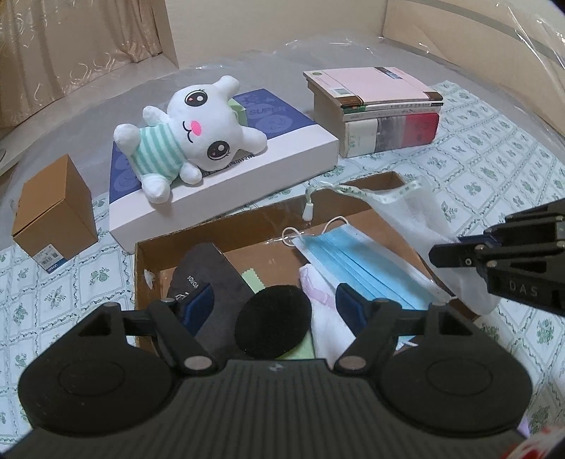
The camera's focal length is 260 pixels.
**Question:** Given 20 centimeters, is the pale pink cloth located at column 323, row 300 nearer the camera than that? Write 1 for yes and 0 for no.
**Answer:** 0

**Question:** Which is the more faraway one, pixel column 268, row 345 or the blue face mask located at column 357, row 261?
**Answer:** My answer is the blue face mask located at column 357, row 261.

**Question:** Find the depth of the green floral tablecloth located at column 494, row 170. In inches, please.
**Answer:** 16.0 inches from the camera.

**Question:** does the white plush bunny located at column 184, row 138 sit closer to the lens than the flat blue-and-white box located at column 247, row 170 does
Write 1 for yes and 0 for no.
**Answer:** 1

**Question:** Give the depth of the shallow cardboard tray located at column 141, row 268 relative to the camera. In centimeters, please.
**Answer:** That's 26.3 centimeters.

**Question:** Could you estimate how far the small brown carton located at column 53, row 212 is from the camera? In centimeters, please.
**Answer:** The camera is 28.3 centimeters from the small brown carton located at column 53, row 212.

